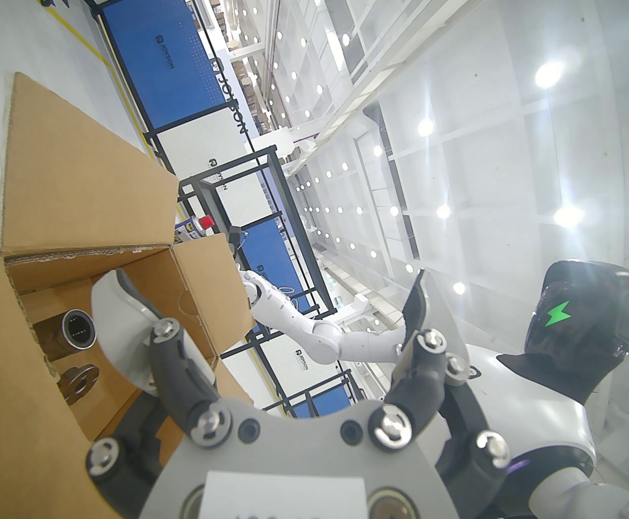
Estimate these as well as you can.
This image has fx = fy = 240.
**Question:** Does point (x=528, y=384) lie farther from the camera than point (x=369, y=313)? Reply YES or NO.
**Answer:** NO

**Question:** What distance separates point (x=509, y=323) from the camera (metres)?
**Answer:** 4.8 m, roughly.

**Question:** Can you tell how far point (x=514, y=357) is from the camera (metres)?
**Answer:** It's 0.5 m away.

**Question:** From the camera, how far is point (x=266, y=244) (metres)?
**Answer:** I'd say 3.1 m.

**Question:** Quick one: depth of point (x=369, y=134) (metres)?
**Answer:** About 6.6 m from the camera.

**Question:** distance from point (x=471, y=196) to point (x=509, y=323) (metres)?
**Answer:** 2.7 m or so.

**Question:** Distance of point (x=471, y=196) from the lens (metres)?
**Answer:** About 4.9 m.

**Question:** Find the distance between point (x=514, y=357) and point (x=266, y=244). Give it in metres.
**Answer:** roughly 2.9 m

